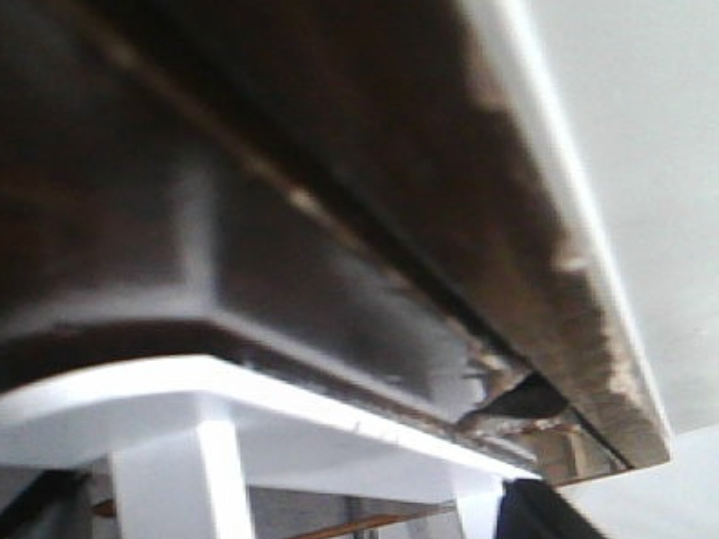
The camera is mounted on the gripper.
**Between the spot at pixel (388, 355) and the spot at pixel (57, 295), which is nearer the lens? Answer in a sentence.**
From the camera's viewpoint, the closer of the spot at pixel (57, 295) and the spot at pixel (388, 355) is the spot at pixel (57, 295).

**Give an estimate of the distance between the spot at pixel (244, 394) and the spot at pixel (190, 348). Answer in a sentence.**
Taking depth into account, the spot at pixel (244, 394) and the spot at pixel (190, 348) are 8 millimetres apart.

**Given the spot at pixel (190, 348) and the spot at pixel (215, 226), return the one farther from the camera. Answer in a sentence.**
Of the pair the spot at pixel (190, 348) and the spot at pixel (215, 226), the one farther out is the spot at pixel (190, 348).

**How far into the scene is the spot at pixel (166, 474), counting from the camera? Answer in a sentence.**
The spot at pixel (166, 474) appears at a camera distance of 100 millimetres.

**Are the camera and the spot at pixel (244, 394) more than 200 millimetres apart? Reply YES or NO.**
NO

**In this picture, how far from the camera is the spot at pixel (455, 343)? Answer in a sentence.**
The depth at the spot at pixel (455, 343) is 111 millimetres.

